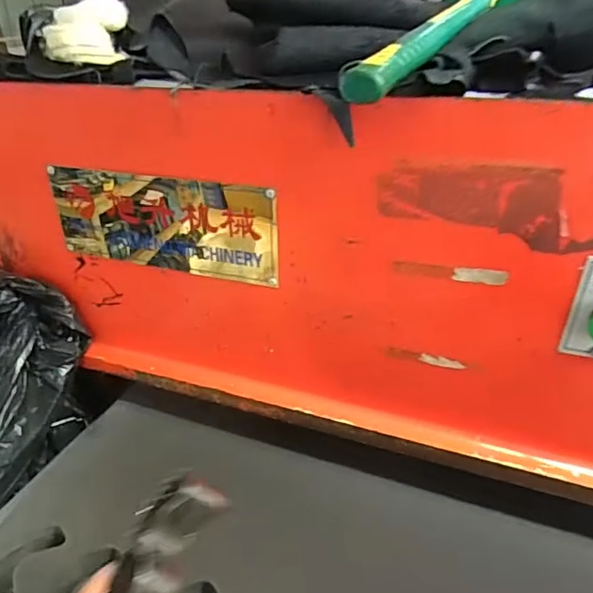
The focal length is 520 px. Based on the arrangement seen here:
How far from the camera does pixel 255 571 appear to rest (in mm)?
625

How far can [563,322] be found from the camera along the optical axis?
45.5 cm

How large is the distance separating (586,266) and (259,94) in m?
0.30

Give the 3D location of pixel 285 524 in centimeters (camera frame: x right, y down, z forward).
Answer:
(-1.3, 29.0, 64.2)

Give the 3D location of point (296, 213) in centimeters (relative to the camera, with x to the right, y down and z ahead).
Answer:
(0.0, -7.7, 49.8)

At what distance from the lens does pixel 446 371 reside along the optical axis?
1.697 feet

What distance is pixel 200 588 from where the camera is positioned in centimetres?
48.0

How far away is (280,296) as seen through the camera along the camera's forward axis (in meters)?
0.55

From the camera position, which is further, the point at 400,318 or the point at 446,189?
the point at 400,318

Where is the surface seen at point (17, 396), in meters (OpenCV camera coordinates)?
(-0.342, 0.122, 0.611)

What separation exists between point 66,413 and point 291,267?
0.40 m

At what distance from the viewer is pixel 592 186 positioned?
15.76 inches

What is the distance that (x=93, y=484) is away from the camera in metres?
0.62

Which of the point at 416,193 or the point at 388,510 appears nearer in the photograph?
the point at 416,193

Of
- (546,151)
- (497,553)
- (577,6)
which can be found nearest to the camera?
(546,151)

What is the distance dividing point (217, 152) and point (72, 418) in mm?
436

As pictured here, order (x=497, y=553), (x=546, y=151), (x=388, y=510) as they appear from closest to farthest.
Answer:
(x=546, y=151)
(x=497, y=553)
(x=388, y=510)

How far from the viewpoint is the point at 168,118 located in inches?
19.17

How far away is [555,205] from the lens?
1.361 feet

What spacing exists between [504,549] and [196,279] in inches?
17.42

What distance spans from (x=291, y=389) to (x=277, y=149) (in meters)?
0.26

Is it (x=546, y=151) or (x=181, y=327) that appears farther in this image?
(x=181, y=327)

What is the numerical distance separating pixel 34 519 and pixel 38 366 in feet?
0.60
